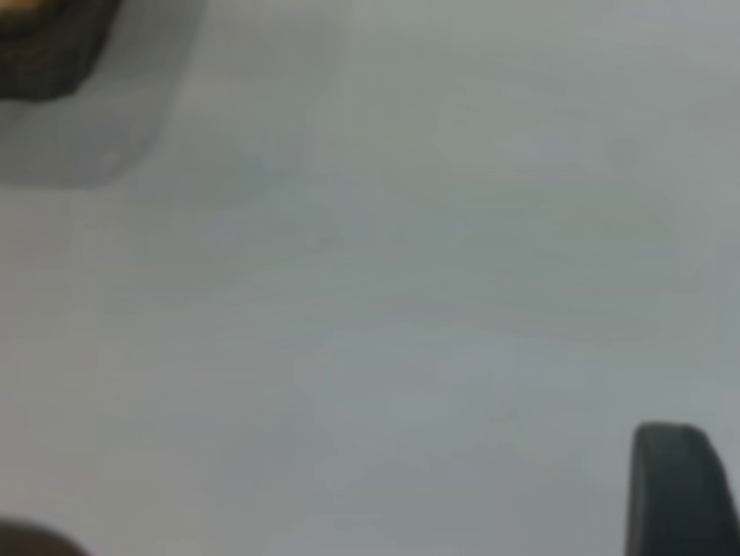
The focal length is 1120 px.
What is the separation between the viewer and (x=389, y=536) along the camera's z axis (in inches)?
16.28

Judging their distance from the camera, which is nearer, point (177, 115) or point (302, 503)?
point (302, 503)

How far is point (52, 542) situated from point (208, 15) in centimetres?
23.3

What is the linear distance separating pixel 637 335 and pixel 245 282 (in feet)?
0.518

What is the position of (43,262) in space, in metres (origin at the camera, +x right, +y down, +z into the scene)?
(-0.130, -0.007, 0.460)

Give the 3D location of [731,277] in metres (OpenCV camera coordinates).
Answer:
(0.147, 0.000, 0.448)

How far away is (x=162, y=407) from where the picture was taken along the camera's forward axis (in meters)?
0.435

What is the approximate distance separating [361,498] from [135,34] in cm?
23.0

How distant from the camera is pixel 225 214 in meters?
0.466

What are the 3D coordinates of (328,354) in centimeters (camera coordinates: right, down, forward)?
(-1.6, 3.0, 44.1)

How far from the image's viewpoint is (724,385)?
1.414 feet

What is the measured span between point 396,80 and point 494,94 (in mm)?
43

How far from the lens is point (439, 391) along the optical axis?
434 millimetres

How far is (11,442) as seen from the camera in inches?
17.01

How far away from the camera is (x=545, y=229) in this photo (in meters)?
0.459

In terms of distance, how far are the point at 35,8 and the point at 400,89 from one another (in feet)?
0.521

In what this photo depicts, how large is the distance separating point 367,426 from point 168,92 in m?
0.173

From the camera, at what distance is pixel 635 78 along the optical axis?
48.6 centimetres

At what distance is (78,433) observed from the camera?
17.03 inches

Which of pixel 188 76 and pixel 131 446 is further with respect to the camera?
pixel 188 76

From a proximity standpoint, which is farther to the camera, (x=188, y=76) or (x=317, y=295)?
(x=188, y=76)
